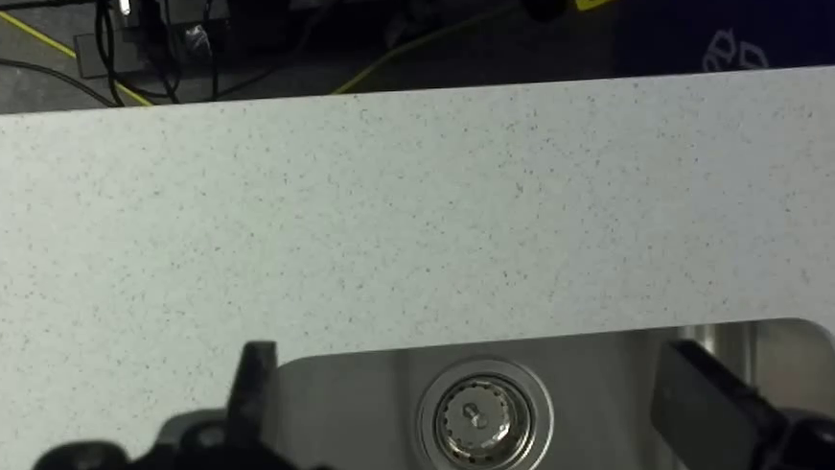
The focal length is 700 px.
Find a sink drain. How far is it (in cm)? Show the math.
Pixel: (488, 412)
Edges: (421, 423), (551, 423)
Apparent size = 551 - 421 = 130 px
True size ~ 11.2 cm
Depth = focal length * true size / apparent size = 700 * 11.2 / 130 = 60.3 cm
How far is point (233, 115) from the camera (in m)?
0.416
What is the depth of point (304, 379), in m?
0.577
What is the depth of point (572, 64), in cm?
139.3
